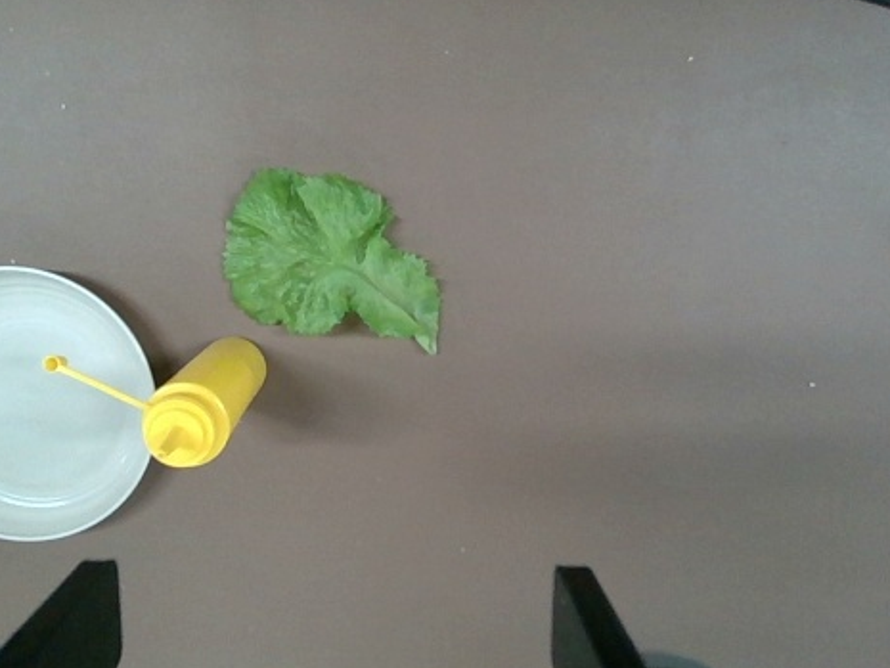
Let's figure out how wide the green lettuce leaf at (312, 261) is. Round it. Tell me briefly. Maybe 0.14 meters.
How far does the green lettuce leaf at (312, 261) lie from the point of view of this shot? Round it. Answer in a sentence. I'd say 0.52 meters.
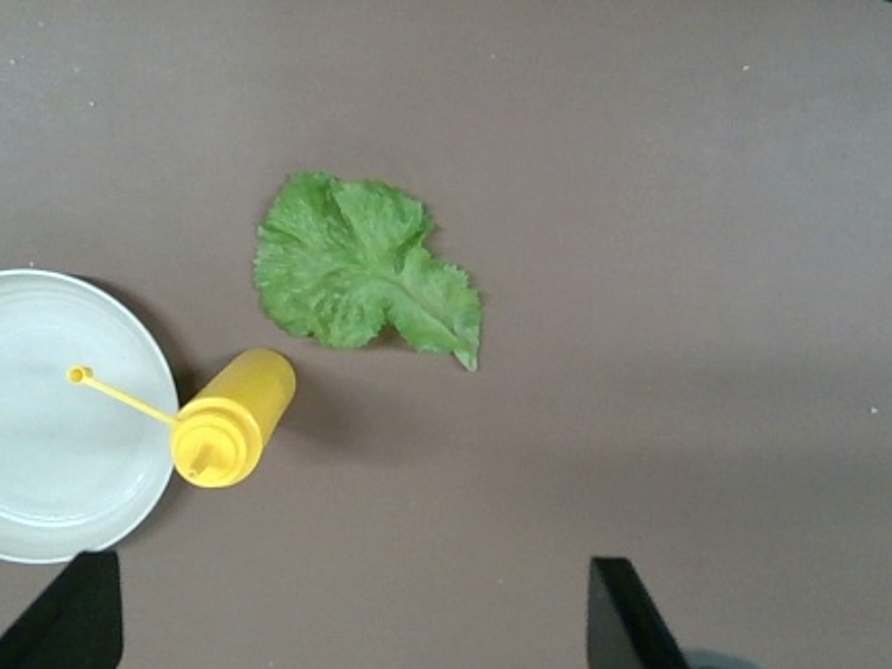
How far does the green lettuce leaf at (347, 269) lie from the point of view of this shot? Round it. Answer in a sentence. I'd say 0.53 meters.
